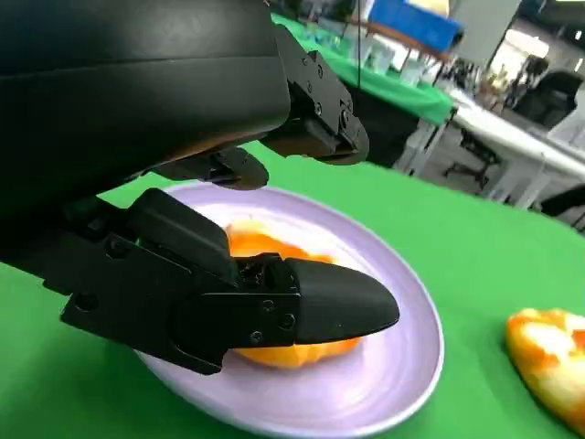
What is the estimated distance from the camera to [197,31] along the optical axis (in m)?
0.067

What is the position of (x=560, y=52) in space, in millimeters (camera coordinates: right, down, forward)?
(3469, -2227, 4686)

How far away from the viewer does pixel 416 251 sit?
1.128 ft

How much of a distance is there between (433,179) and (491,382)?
3187mm

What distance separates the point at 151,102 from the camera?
6.0cm

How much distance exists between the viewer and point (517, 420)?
0.207 metres

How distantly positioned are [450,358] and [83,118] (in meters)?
0.245

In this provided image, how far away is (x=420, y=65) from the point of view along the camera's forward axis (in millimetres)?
920

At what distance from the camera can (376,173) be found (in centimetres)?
51.4

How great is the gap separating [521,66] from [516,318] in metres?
5.883

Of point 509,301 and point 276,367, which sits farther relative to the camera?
point 509,301

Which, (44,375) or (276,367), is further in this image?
(276,367)

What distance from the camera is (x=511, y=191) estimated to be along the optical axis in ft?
3.791

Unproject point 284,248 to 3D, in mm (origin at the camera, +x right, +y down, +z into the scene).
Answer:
(-7, 15, 194)

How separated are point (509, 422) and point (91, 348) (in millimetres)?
224

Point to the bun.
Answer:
(275, 250)

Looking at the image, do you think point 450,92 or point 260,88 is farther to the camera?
point 450,92

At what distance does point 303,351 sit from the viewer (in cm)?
17.4
